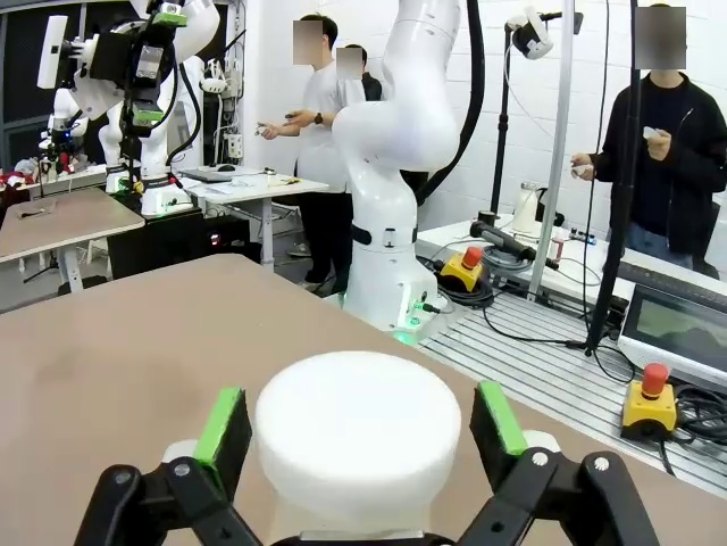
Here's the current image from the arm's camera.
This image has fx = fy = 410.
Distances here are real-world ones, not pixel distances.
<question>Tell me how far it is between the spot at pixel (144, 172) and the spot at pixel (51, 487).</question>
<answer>151.1 cm</answer>
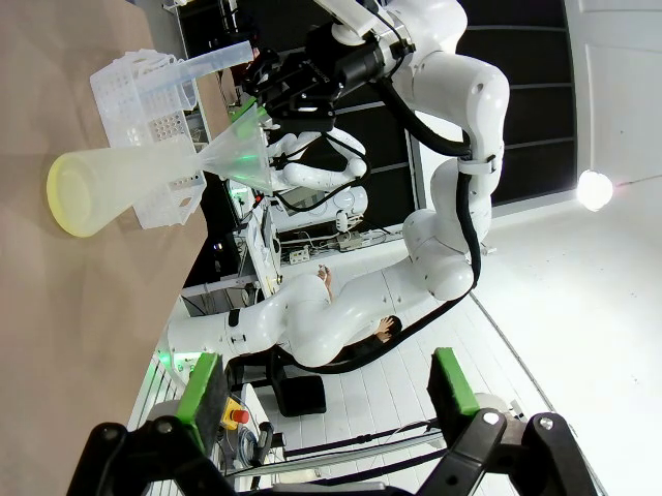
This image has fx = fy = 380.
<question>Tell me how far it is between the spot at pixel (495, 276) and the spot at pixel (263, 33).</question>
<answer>390.8 cm</answer>
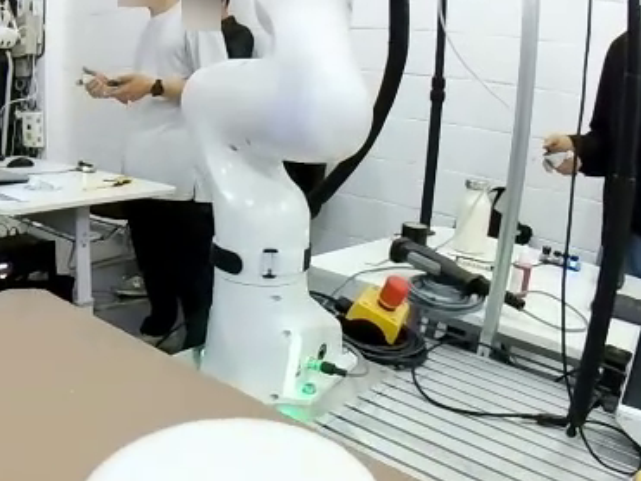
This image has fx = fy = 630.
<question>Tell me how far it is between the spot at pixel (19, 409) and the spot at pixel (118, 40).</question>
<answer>374.2 cm</answer>
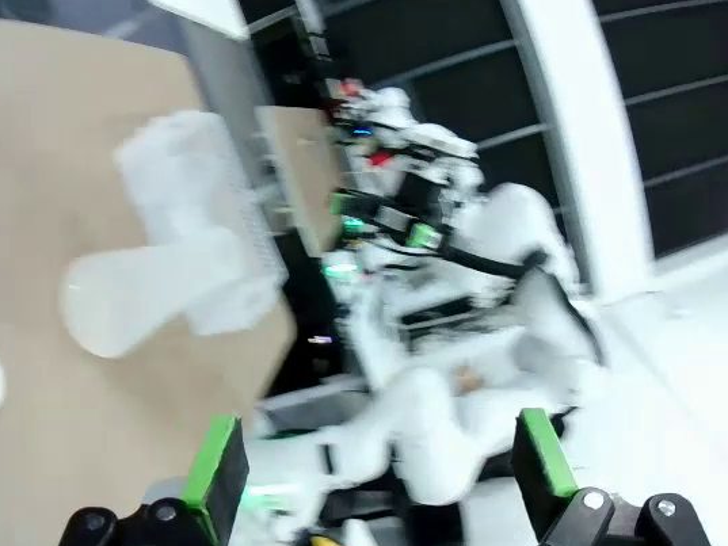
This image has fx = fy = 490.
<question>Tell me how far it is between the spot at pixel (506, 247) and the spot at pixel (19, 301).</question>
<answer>62.2 cm</answer>
